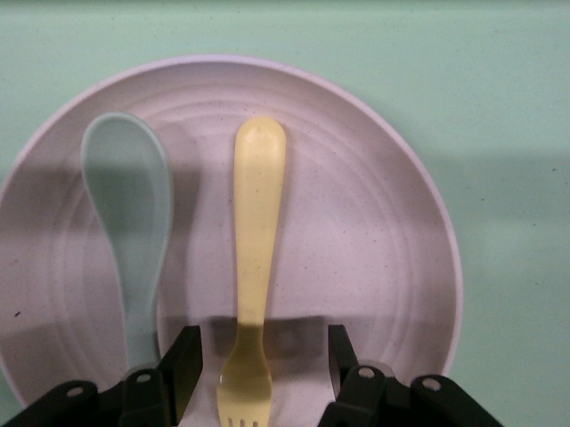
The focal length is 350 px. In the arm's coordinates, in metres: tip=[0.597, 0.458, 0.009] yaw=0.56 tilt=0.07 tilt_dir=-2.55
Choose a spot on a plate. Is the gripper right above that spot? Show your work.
Plate: at (367, 258)
Spot straight below the gripper: (264, 340)
Offset right in the picture ≈ 0.048 m
Offset up in the picture ≈ 0.039 m
Picture right, in the arm's axes = (cos(yaw), sin(yaw)) = (cos(0.56), sin(0.56)) = (0.847, 0.531)
Picture up, in the arm's axes = (-sin(yaw), cos(yaw)) = (-0.531, 0.847)
Move = offset right × picture right + offset up × picture up = 0.048 × (0.847, 0.531) + 0.039 × (-0.531, 0.847) = (0.020, 0.059) m
Target = tip + move = (0.597, 0.458) + (0.020, 0.059) = (0.617, 0.517) m
Distance to move = √(0.020² + 0.059²) = 0.062 m
Lined up (within 0.02 m)? 0.062 ≥ 0.02, so no
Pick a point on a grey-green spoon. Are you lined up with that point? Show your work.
Grey-green spoon: at (127, 175)
Spot straight below the gripper: (264, 340)
Offset right in the picture ≈ -0.052 m
Offset up in the picture ≈ 0.079 m
Picture right, in the arm's axes = (cos(yaw), sin(yaw)) = (cos(0.56), sin(0.56)) = (0.847, 0.531)
Picture up, in the arm's axes = (-sin(yaw), cos(yaw)) = (-0.531, 0.847)
Move = offset right × picture right + offset up × picture up = -0.052 × (0.847, 0.531) + 0.079 × (-0.531, 0.847) = (-0.086, 0.039) m
Target = tip + move = (0.597, 0.458) + (-0.086, 0.039) = (0.511, 0.497) m
Distance to move = √((-0.086)² + 0.039²) = 0.094 m
Lined up (within 0.02 m)? 0.094 ≥ 0.02, so no
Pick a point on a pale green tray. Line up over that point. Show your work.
Pale green tray: at (468, 77)
Spot straight below the gripper: (264, 340)
Offset right in the picture ≈ 0.092 m
Offset up in the picture ≈ 0.120 m
Picture right, in the arm's axes = (cos(yaw), sin(yaw)) = (cos(0.56), sin(0.56)) = (0.847, 0.531)
Picture up, in the arm's axes = (-sin(yaw), cos(yaw)) = (-0.531, 0.847)
Move = offset right × picture right + offset up × picture up = 0.092 × (0.847, 0.531) + 0.120 × (-0.531, 0.847) = (0.014, 0.150) m
Target = tip + move = (0.597, 0.458) + (0.014, 0.150) = (0.611, 0.608) m
Distance to move = √(0.014² + 0.150²) = 0.151 m
Already lined up (within 0.02 m)? 0.151 ≥ 0.02, so no
